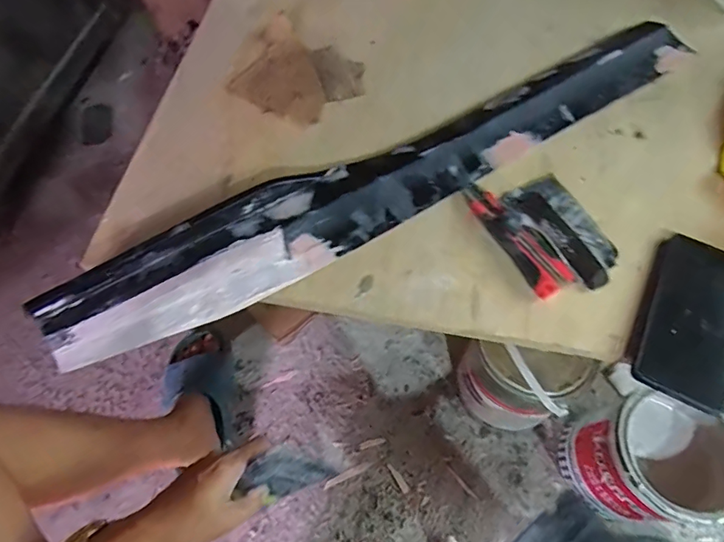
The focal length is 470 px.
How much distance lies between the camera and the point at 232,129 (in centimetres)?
54.6

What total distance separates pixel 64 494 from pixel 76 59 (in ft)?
3.336

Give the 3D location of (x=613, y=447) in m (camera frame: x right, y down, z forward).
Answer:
(0.324, 0.228, 0.600)

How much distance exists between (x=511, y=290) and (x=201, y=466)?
1.080ft

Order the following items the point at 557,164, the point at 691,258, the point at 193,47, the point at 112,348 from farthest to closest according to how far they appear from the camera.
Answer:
the point at 193,47 → the point at 557,164 → the point at 691,258 → the point at 112,348

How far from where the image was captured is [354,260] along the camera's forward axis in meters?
0.463

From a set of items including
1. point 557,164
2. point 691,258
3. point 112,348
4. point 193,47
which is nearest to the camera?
point 112,348

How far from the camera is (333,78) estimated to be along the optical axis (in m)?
0.563

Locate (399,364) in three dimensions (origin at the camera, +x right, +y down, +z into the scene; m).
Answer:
(0.067, 0.168, 0.838)

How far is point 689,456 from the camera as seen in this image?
0.645 metres

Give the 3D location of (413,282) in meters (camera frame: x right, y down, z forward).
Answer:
(0.050, 0.011, 0.457)

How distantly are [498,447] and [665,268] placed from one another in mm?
435

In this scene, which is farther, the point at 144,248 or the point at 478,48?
the point at 478,48

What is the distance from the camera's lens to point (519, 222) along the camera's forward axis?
0.459 m

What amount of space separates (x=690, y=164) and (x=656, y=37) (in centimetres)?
17.9

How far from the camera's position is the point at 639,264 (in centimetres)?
46.7

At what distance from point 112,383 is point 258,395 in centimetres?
26.4

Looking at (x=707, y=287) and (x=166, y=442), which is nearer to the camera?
(x=707, y=287)

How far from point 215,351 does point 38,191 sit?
570 mm

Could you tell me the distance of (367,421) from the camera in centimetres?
79.2

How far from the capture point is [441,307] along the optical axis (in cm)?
44.9

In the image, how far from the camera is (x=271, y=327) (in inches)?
34.13

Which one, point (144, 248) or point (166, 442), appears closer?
point (144, 248)
